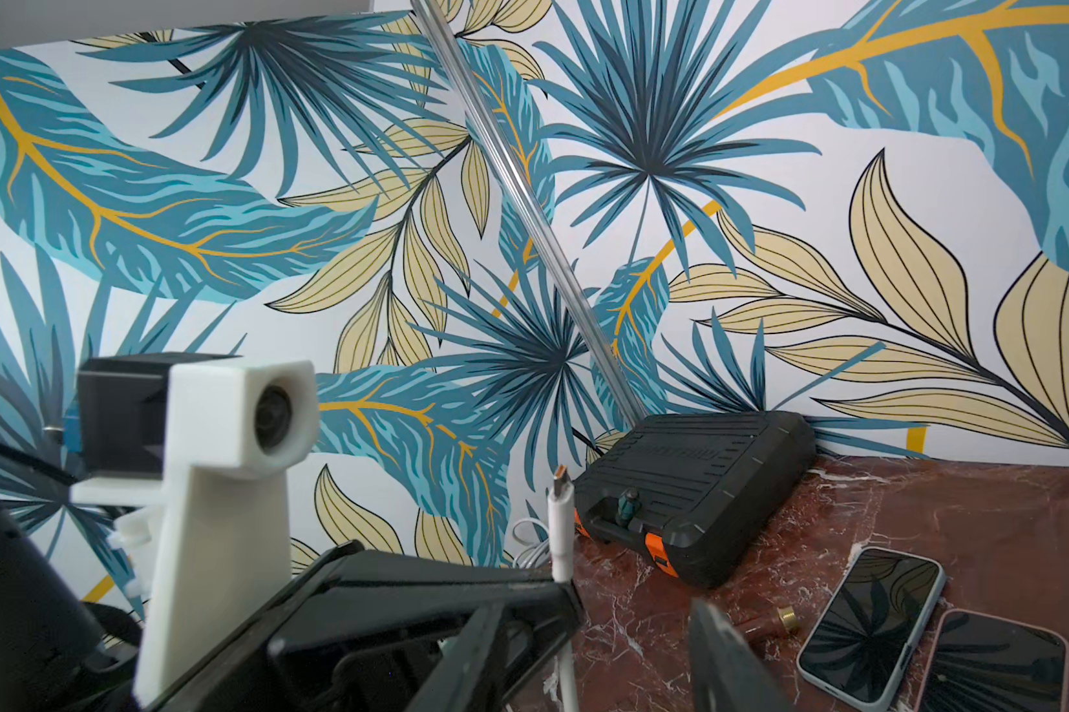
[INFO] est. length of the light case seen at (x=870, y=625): 14.9 cm
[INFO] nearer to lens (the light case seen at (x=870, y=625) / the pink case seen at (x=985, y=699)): The pink case
